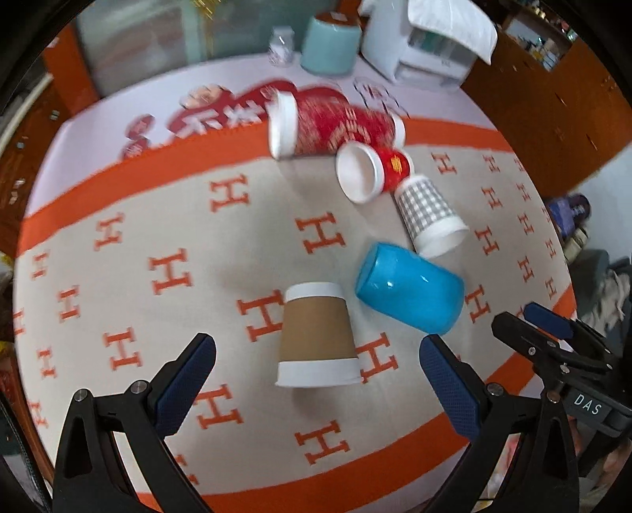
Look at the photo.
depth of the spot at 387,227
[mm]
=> about 297 millimeters
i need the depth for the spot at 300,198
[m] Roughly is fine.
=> about 0.29 meters
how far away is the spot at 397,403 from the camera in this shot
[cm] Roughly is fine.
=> about 23 centimeters
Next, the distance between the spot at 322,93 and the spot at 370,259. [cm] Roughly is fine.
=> about 35 centimeters
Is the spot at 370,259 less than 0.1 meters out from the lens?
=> no
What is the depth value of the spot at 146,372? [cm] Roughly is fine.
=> about 20 centimeters
